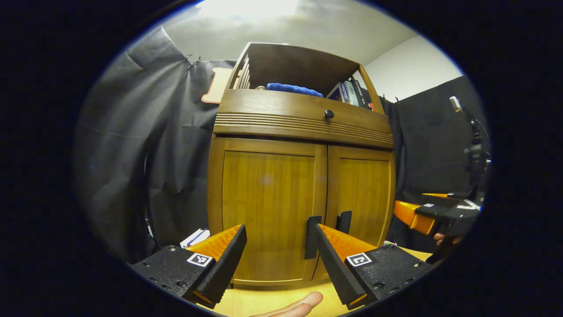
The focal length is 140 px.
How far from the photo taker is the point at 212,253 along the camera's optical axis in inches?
3.05

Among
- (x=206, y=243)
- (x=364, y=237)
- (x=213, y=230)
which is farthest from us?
(x=364, y=237)

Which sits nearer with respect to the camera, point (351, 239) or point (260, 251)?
point (351, 239)

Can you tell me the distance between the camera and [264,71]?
1.944ft

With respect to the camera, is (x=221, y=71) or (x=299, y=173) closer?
(x=299, y=173)

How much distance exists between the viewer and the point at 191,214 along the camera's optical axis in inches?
22.19

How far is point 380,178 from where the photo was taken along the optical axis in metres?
0.347

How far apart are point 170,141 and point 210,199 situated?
1.631 ft

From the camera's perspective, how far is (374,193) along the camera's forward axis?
0.336 m

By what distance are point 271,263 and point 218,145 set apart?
35.3 cm

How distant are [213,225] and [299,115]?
0.354 meters

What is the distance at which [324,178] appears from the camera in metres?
0.315

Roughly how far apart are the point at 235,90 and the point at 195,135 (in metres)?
0.430

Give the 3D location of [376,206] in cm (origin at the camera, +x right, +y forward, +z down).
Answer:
(28.9, 33.2, 15.6)

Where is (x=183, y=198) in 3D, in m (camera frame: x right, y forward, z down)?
(-0.483, 0.553, 0.214)

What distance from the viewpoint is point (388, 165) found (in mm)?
358

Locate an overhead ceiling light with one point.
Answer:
[246, 7]

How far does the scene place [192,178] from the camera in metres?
0.592
